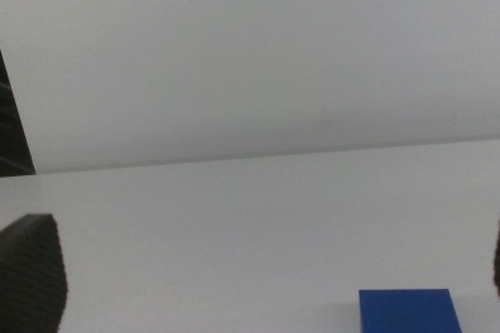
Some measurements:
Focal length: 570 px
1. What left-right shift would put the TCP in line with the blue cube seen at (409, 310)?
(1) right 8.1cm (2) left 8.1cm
(1) right 8.1cm
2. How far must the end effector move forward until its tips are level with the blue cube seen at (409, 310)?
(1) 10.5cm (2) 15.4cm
(2) 15.4cm
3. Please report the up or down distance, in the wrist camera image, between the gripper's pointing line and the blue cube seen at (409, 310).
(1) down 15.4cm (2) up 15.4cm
(1) down 15.4cm
